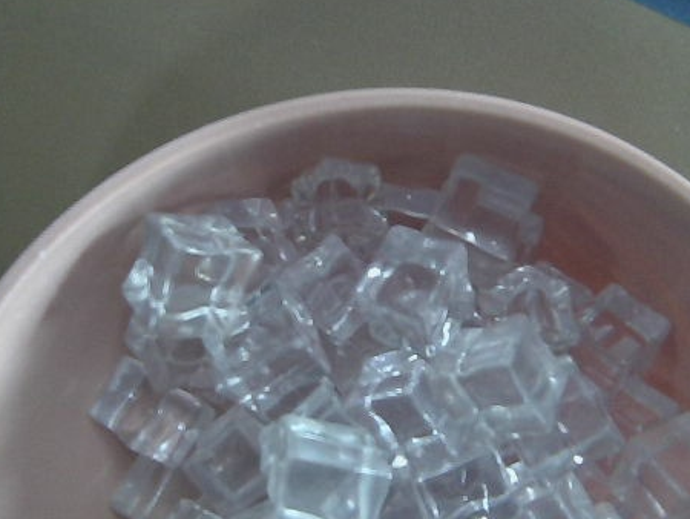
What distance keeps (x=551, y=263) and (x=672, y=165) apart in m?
0.073

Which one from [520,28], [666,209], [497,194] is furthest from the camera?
[520,28]

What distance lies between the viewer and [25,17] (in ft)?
0.747

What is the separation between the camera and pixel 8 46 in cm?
22.8

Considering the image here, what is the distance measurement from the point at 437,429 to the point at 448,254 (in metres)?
0.043

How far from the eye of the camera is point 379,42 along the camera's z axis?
9.10 inches

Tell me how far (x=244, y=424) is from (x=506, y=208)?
0.087m

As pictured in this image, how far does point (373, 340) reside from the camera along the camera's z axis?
0.581 ft

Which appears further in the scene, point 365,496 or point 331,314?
point 331,314

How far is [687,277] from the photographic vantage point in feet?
0.545

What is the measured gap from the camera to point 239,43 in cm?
23.0

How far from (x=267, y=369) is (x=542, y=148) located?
85 mm

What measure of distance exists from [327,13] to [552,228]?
0.102 m

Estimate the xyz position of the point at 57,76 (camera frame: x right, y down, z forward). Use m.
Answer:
(-0.092, -0.059, 0.230)

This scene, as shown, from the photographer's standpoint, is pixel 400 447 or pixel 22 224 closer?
pixel 400 447

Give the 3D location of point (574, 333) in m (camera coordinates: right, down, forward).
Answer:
(0.060, 0.019, 0.185)

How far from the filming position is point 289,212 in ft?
0.600

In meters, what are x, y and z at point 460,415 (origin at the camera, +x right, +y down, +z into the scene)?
(0.028, 0.038, 0.173)

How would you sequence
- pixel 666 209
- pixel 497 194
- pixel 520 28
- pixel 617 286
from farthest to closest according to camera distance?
pixel 520 28 → pixel 617 286 → pixel 497 194 → pixel 666 209

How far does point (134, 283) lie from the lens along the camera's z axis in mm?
168

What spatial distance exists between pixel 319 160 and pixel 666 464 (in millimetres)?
122

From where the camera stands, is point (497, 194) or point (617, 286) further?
point (617, 286)

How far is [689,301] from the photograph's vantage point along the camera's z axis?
17.4cm
